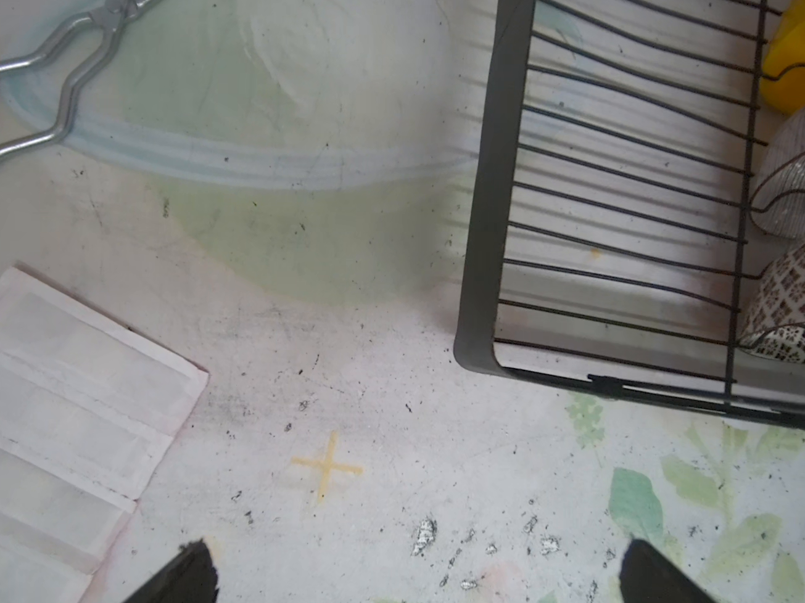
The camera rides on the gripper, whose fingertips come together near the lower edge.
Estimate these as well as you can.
[request] The rack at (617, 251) - right of the hand or not? True or false?
[reply] true
[request] Along the approach axis, how far is the rack ahead of the jaws?
[reply] It's 16.5 centimetres.
[request] on the wrist cam picture how far up or down is the rack from where the fingers aim
[reply] Around 2.1 centimetres up, I think.
